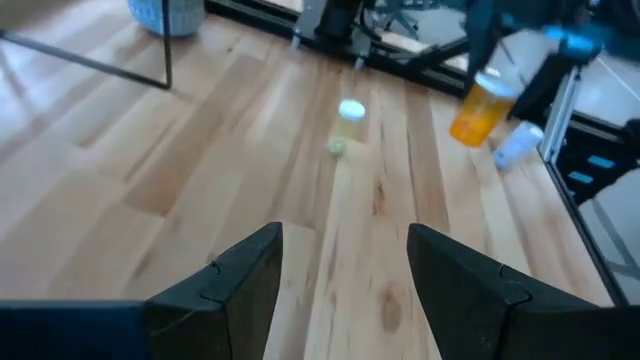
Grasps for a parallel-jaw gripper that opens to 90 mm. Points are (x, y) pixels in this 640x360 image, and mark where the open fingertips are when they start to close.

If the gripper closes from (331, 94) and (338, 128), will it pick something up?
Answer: No

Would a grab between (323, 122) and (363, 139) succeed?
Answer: Yes

